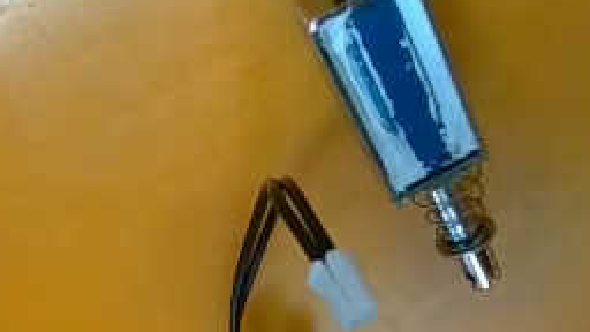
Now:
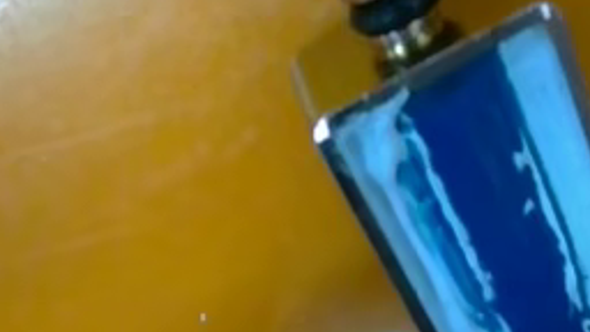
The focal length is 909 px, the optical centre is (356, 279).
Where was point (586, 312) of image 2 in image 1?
[441, 124]
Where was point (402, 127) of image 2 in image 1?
[348, 26]
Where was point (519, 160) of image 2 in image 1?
[403, 43]
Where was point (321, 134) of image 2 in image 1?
[312, 28]
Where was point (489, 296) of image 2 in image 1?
[392, 113]
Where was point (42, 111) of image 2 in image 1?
[154, 35]
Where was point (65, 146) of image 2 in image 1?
[166, 55]
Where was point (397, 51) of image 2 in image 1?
out of view
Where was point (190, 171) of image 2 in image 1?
[234, 68]
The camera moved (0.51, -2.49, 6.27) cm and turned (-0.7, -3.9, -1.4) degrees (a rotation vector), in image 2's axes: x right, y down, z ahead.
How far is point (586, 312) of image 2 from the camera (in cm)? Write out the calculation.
Same point in image 1: (441, 124)
Lens distortion: small
Corrected for the turn = (441, 124) rotated by (0.7, 3.9, 1.4) degrees = (508, 114)
Shift in y = 114 − 312 = -198 px
Pixels from centre = 114 − 279 = -165 px
Depth = (focal length × move down − pixels from centre × move ahead) ÷ shift = (909 × (-2.49) − (-165) × 6.27) ÷ (-198) = (-2263.41 − (-1034.55)) ÷ (-198) = -1228.86 ÷ (-198) = 6.2 cm
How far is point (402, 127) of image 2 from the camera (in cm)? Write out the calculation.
Same point in image 1: (348, 26)
Lens distortion: small
Corrected for the turn = (348, 26) rotated by (0.7, 3.9, 1.4) degrees = (416, 14)
Shift in y = 14 − 127 = -113 px
Pixels from centre = 14 − 279 = -265 px
Depth = (focal length × move down − pixels from centre × move ahead) ÷ shift = (909 × (-2.49) − (-265) × 6.27) ÷ (-113) = (-2263.41 − (-1661.55)) ÷ (-113) = -601.86 ÷ (-113) = 5.3 cm
